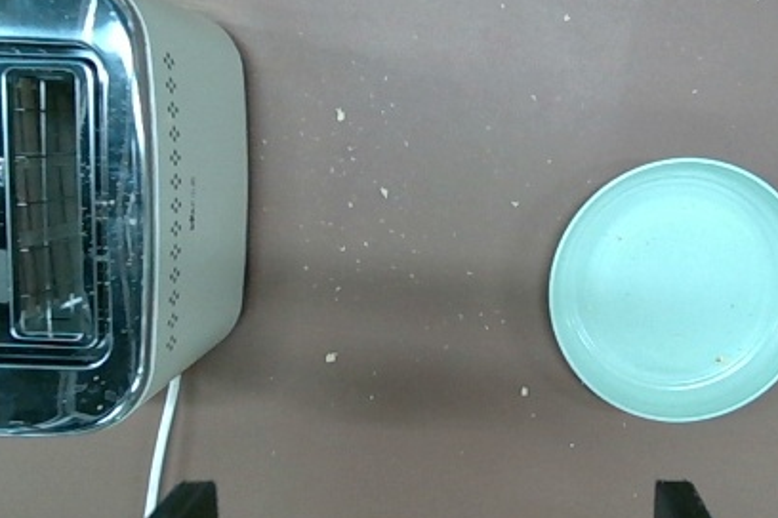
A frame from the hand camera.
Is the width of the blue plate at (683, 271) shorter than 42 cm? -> Yes
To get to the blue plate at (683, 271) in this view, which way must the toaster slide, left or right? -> right
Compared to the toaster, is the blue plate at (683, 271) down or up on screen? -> down
